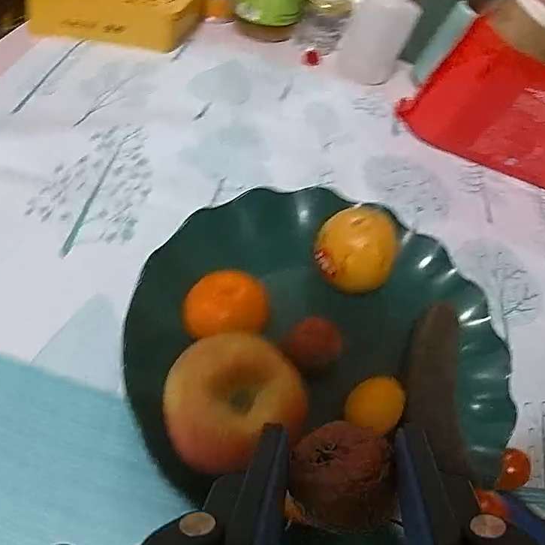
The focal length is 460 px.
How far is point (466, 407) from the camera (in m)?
0.290
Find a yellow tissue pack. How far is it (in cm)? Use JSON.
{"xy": [134, 8], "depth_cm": 34.3}
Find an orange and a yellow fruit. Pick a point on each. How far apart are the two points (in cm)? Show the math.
Orange: at (226, 299), depth ≈ 23.7 cm
Yellow fruit: at (356, 245), depth ≈ 27.0 cm
Offset across the image ≈ 7.7 cm
Depth offset = 27.0 - 23.7 = 3.3 cm
Distance = √(offset across the image² + depth offset²) = √(7.7² + 3.3²) = 8.4 cm
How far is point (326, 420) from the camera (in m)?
0.259
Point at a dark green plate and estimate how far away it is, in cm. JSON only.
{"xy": [263, 232], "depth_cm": 29.7}
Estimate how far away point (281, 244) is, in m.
0.303
